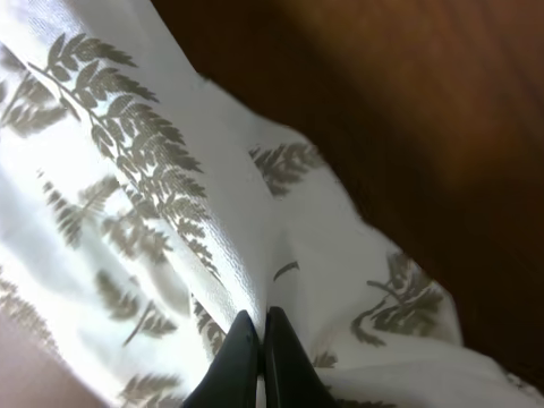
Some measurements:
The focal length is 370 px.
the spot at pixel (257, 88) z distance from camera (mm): 181
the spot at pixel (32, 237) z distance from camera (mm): 177
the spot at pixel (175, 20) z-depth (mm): 177
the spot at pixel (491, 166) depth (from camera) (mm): 181
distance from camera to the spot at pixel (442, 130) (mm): 179
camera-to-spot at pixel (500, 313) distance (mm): 196
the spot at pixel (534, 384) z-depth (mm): 202
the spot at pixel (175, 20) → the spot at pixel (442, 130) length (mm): 141
